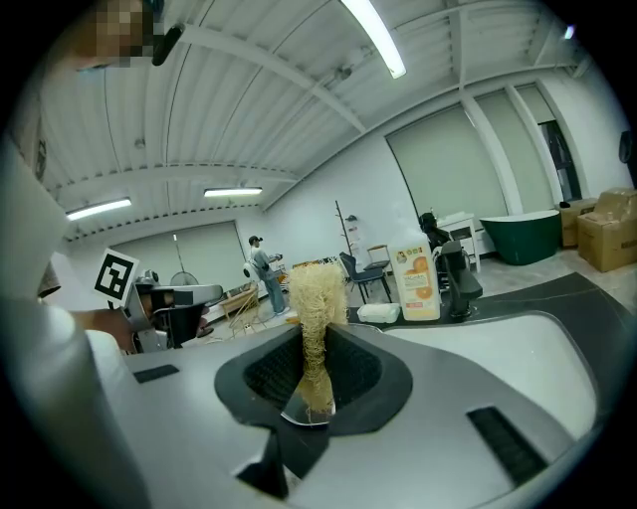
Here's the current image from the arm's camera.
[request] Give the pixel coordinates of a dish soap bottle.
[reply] (415, 283)
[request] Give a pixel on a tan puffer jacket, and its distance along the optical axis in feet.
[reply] This image doesn't seem to have a tan puffer jacket in it.
